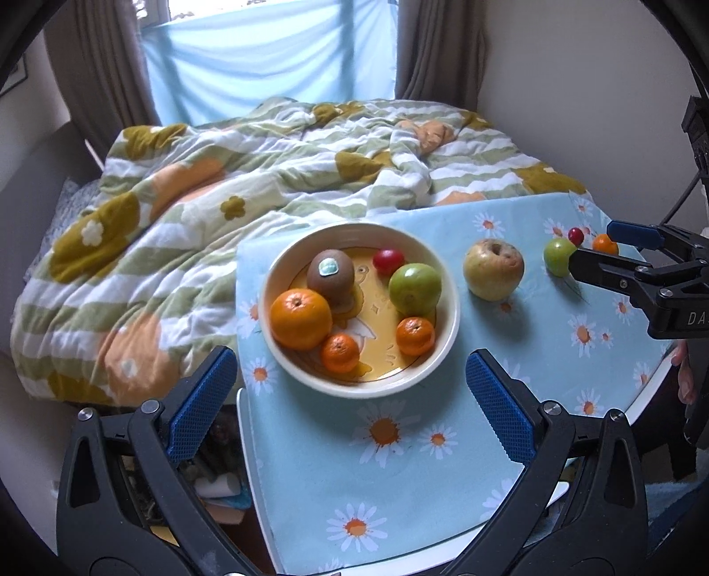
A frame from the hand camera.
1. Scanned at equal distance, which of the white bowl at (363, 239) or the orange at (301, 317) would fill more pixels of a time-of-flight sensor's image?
the white bowl
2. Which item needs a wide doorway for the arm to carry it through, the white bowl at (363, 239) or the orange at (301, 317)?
the white bowl
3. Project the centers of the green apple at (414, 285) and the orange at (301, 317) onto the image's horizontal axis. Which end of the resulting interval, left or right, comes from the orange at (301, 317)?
left
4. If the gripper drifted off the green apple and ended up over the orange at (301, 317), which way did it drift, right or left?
left
